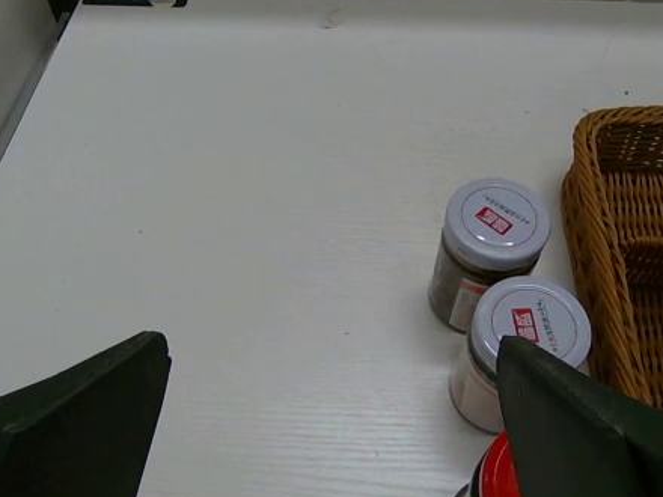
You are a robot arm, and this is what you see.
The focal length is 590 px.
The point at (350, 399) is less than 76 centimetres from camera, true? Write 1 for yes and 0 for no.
1
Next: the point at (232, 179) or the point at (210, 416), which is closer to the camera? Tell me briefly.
The point at (210, 416).
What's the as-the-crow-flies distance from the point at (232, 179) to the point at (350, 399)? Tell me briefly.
Best guess: 21.2 centimetres.
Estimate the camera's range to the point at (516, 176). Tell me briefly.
Around 48.6 centimetres.
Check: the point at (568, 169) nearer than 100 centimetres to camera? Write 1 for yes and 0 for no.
1
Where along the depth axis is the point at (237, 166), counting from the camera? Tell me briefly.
Roughly 50.2 centimetres from the viewpoint.
